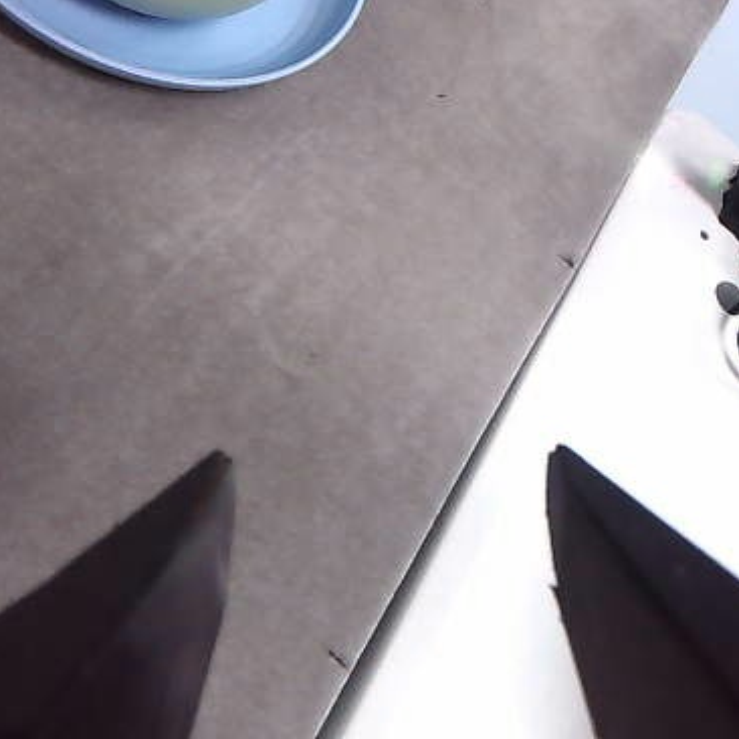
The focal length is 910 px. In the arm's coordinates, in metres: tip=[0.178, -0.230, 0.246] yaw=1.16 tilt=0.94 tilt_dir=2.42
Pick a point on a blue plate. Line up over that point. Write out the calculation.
Blue plate: pixel (285, 33)
Going straight down, the gripper lands at: (137, 658)
Offset right in the image ≈ 0.028 m
Offset up in the image ≈ 0.269 m
Image right, in the arm's axes = (cos(yaw), sin(yaw)) = (cos(1.16), sin(1.16)) = (0.399, 0.917)
Image up, in the arm's axes = (-sin(yaw), cos(yaw)) = (-0.917, 0.399)
Move = offset right · image right + offset up · image up = 0.028 · (0.399, 0.917) + 0.269 · (-0.917, 0.399) = (-0.236, 0.133) m
Target = tip + move = (0.178, -0.230) + (-0.236, 0.133) = (-0.058, -0.097) m
Length of the move = √((-0.236)² + 0.133²) = 0.271 m
Lined up before moving (within 0.02 m)? 0.271 ≥ 0.02, so no
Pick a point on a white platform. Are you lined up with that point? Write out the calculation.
White platform: pixel (630, 384)
Going straight down, the gripper lands at: (137, 658)
Offset right in the image ≈ 0.220 m
Offset up in the image ≈ 0.132 m
Image right, in the arm's axes = (cos(yaw), sin(yaw)) = (cos(1.16), sin(1.16)) = (0.399, 0.917)
Image up, in the arm's axes = (-sin(yaw), cos(yaw)) = (-0.917, 0.399)
Move = offset right · image right + offset up · image up = 0.220 · (0.399, 0.917) + 0.132 · (-0.917, 0.399) = (-0.033, 0.254) m
Target = tip + move = (0.178, -0.230) + (-0.033, 0.254) = (0.145, 0.024) m
Length of the move = √((-0.033)² + 0.254²) = 0.256 m
Lined up (within 0.02 m)? 0.256 ≥ 0.02, so no
